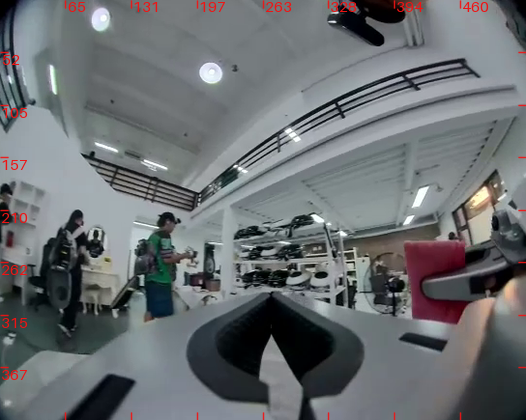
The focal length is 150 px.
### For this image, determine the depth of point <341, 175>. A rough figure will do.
2.4 m

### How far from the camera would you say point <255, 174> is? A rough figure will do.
2.5 m

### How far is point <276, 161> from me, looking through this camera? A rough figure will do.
2.2 m

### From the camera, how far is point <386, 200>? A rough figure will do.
3.0 m

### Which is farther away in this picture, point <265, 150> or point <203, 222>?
point <203, 222>

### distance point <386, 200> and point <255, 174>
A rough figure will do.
3.3 m

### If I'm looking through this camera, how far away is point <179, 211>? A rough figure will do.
4.4 m

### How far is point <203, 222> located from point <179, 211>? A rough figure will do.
1.1 m

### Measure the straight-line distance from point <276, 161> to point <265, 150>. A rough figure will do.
0.9 m

